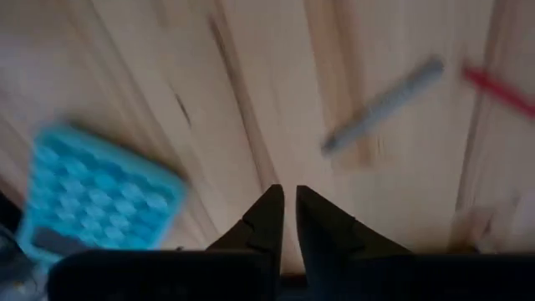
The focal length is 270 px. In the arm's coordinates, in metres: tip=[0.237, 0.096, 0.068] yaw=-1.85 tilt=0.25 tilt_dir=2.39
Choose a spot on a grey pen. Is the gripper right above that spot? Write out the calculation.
Grey pen: at (384, 104)
Going straight down, the gripper lands at: (299, 113)
Offset right in the image: about 0.054 m
Offset up in the image: about 0.007 m
Image right, in the arm's axes = (cos(yaw), sin(yaw)) = (cos(-1.85), sin(-1.85)) = (-0.276, -0.961)
Image up, in the arm's axes = (-sin(yaw), cos(yaw)) = (0.961, -0.276)
Move = offset right * image right + offset up * image up = 0.054 * (-0.276, -0.961) + 0.007 * (0.961, -0.276) = (-0.008, -0.054) m
Goal = tip + move = (0.237, 0.096) + (-0.008, -0.054) = (0.229, 0.042) m
Length of the move = sqrt((-0.008)^2 + (-0.054)^2) = 0.055 m
Lined up (within 0.02 m)? 0.055 >= 0.02, so no
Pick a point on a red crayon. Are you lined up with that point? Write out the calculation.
Red crayon: at (501, 91)
Going straight down, the gripper lands at: (299, 113)
Offset right in the image: about 0.123 m
Offset up in the image: about 0.018 m
Image right, in the arm's axes = (cos(yaw), sin(yaw)) = (cos(-1.85), sin(-1.85)) = (-0.276, -0.961)
Image up, in the arm's axes = (-sin(yaw), cos(yaw)) = (0.961, -0.276)
Move = offset right * image right + offset up * image up = 0.123 * (-0.276, -0.961) + 0.018 * (0.961, -0.276) = (-0.017, -0.123) m
Goal = tip + move = (0.237, 0.096) + (-0.017, -0.123) = (0.220, -0.027) m
Length of the move = sqrt((-0.017)^2 + (-0.123)^2) = 0.124 m
Lined up (within 0.02 m)? 0.124 >= 0.02, so no
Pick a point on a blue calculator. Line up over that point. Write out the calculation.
Blue calculator: at (92, 201)
Going straight down, the gripper lands at: (299, 113)
Offset right in the image: about -0.150 m
Offset up in the image: about -0.063 m
Image right, in the arm's axes = (cos(yaw), sin(yaw)) = (cos(-1.85), sin(-1.85)) = (-0.276, -0.961)
Image up, in the arm's axes = (-sin(yaw), cos(yaw)) = (0.961, -0.276)
Move = offset right * image right + offset up * image up = -0.150 * (-0.276, -0.961) + (-0.063) * (0.961, -0.276) = (-0.019, 0.162) m
Goal = tip + move = (0.237, 0.096) + (-0.019, 0.162) = (0.218, 0.258) m
Length of the move = sqrt((-0.019)^2 + 0.162^2) = 0.163 m
Lined up before the move (within 0.02 m)? 0.163 >= 0.02, so no
